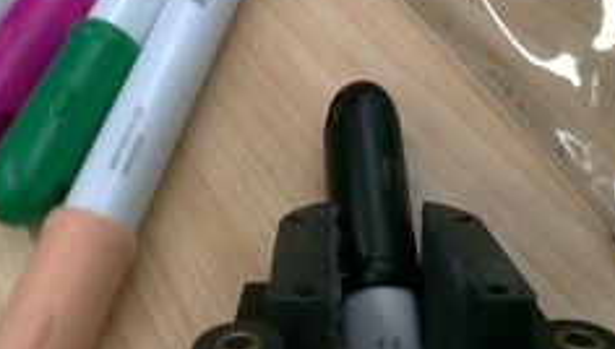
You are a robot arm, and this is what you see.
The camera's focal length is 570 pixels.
Query: How far does the black-capped marker @ [371, 199] lie from the point of view of this shot, in millimeters? Digits only.
Result: 96
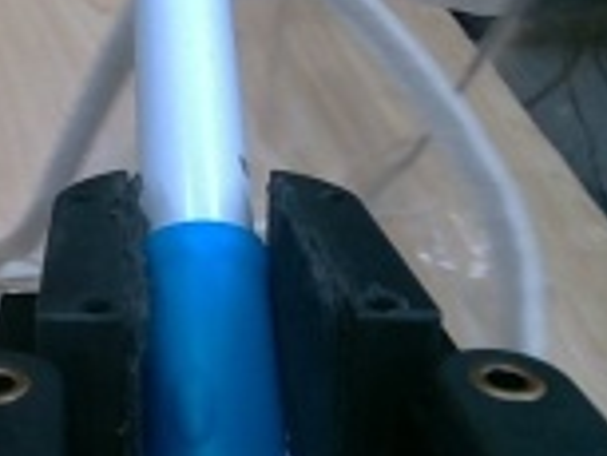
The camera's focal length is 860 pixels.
Query: How far does the blue marker @ [188, 140] lie from the point of view of this shot, in millimeters? Digits only.
Result: 117
